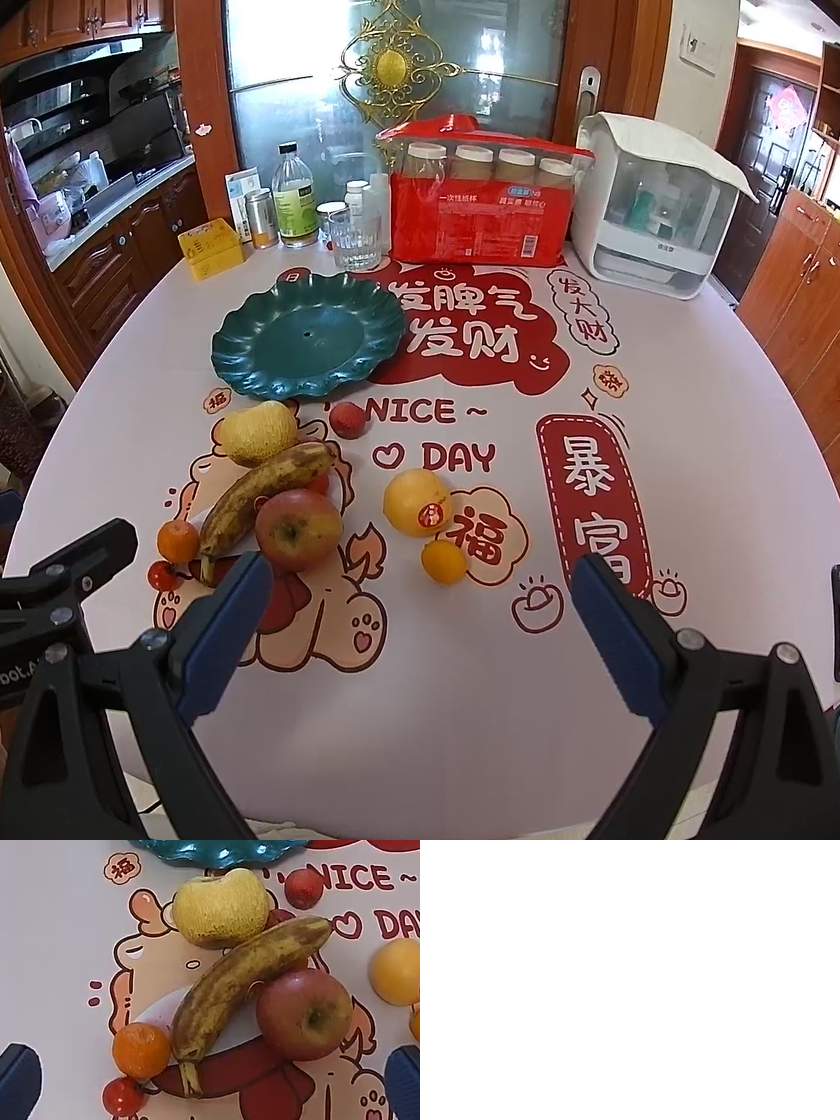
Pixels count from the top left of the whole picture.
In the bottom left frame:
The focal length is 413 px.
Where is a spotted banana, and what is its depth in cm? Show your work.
Location: (244, 983)
Edges: (178, 1064), (296, 918)
Apparent size = √((296 − 178)² + (1064 − 918)²) = 188 px
Physical size ≈ 13.2 cm
Depth = focal length × physical size ÷ apparent size = 413 × 13.2 ÷ 188 = 29.0 cm
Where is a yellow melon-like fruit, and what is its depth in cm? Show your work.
Location: (221, 906)
Edges: (173, 920), (269, 900)
Apparent size = √((269 − 173)² + (920 − 900)²) = 98 px
Physical size ≈ 7.3 cm
Depth = focal length × physical size ÷ apparent size = 413 × 7.3 ÷ 98 = 30.8 cm
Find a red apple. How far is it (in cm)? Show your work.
Location: (304, 1014)
Edges: (257, 1027), (352, 1004)
Apparent size = √((352 − 257)² + (1027 − 1004)²) = 98 px
Physical size ≈ 6.6 cm
Depth = focal length × physical size ÷ apparent size = 413 × 6.6 ÷ 98 = 27.8 cm
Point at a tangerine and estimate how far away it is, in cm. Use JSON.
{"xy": [142, 1048], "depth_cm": 26.2}
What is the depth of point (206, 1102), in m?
0.276
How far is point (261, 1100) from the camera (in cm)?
27.8
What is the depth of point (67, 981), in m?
0.320
